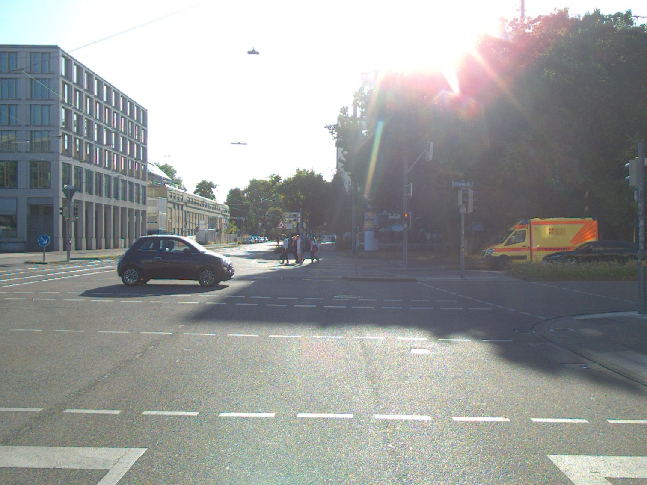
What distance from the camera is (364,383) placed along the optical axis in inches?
300

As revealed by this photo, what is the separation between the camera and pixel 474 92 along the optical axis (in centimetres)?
4336

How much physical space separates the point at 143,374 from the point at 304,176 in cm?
6909

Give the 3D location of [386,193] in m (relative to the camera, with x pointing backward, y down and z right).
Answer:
(-45.83, -3.12, 4.17)

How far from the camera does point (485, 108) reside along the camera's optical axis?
1657 inches

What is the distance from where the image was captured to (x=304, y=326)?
41.5 feet

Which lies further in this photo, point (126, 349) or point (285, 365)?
point (126, 349)

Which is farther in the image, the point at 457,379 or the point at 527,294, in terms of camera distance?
the point at 527,294

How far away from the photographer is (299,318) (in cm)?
1379

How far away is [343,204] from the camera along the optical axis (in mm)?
72891

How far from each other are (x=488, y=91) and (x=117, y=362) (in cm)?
3735

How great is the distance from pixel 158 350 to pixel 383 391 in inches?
146

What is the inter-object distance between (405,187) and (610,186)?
13.1 m

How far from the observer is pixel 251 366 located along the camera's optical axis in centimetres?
859

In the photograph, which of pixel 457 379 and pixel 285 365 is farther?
pixel 285 365

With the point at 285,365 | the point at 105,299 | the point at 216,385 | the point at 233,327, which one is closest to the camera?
the point at 216,385

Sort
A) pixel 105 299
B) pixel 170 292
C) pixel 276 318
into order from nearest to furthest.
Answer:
pixel 276 318, pixel 105 299, pixel 170 292

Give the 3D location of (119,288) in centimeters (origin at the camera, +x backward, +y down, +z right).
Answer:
(-2043, 128, -595)

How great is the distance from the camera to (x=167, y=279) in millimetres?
21337

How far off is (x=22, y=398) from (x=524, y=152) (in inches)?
1512

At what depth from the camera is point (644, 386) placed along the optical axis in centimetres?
767

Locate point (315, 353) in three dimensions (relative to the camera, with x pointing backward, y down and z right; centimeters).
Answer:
(-964, 148, -12)

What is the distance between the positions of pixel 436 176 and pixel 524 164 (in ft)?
18.2
